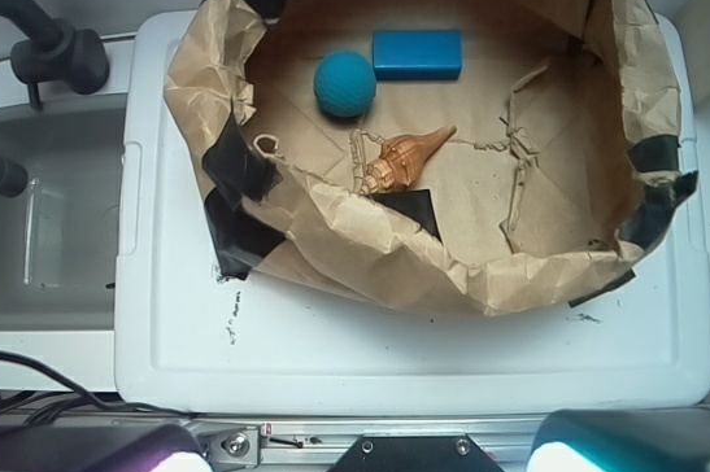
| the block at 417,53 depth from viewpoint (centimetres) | 31.7 |
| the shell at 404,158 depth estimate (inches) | 11.9 |
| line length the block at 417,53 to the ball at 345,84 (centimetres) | 6.6 |
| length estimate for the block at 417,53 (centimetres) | 6.8 |
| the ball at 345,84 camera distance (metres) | 0.299 |
